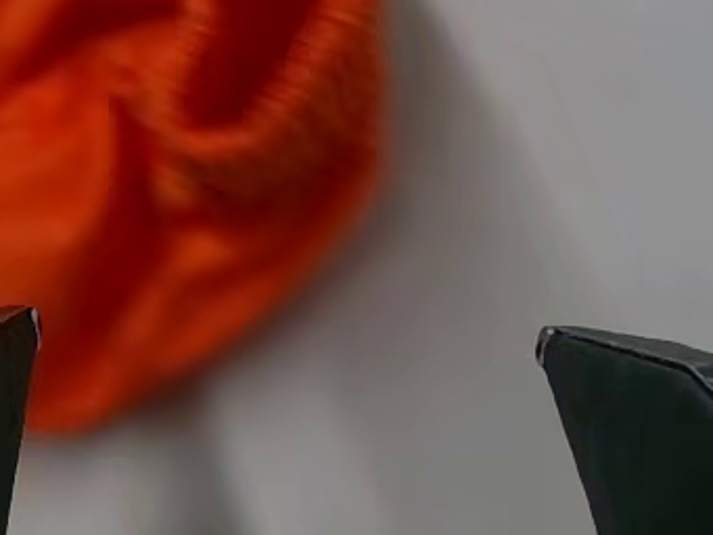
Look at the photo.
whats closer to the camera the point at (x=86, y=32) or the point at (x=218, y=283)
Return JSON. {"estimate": "point at (x=218, y=283)"}
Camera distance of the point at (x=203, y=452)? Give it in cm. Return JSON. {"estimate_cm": 13.8}
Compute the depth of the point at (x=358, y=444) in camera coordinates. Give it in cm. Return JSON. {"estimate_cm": 13.8}
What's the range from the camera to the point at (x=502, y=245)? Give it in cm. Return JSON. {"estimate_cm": 15.5}
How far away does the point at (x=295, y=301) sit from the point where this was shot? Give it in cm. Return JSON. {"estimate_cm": 15.0}
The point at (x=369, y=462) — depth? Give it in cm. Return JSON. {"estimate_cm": 13.6}
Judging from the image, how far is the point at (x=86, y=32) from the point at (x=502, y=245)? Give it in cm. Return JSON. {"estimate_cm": 9.1}
